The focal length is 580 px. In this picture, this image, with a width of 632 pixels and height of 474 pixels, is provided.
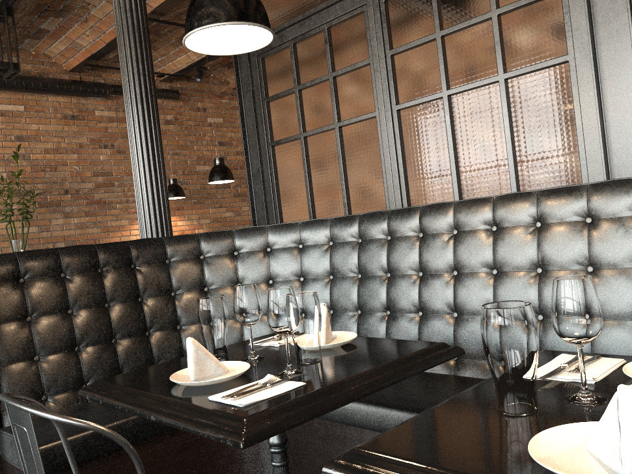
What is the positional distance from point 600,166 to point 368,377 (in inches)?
60.0

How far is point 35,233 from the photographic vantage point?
6824 millimetres

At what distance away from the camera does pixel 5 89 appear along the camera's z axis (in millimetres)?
6518

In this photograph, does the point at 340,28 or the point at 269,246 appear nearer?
the point at 269,246

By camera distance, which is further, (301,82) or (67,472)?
(301,82)

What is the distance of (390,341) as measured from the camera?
1904 millimetres

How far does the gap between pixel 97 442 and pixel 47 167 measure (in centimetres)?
562

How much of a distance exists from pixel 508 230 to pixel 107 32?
548cm

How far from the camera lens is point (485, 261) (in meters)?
2.31

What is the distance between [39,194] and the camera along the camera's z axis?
6528 mm

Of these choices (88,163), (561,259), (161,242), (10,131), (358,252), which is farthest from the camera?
(88,163)

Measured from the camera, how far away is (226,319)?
1.95m

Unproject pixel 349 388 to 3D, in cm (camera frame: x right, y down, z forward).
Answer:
(9, 39, 147)

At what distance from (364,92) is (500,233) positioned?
4.58 ft

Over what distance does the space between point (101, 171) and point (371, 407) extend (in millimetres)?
6305

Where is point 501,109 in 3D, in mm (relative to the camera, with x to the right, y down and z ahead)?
(879, -604, 2733)

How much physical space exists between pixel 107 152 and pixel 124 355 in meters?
5.36

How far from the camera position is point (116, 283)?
2819 mm

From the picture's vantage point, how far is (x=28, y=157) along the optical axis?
6834 millimetres

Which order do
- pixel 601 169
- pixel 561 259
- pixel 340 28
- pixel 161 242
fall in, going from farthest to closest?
pixel 340 28 > pixel 161 242 > pixel 601 169 > pixel 561 259

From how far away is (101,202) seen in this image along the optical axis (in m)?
7.40

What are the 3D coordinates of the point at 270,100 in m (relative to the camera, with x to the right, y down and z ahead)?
(-0.31, -0.92, 3.88)

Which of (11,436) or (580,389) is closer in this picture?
(580,389)
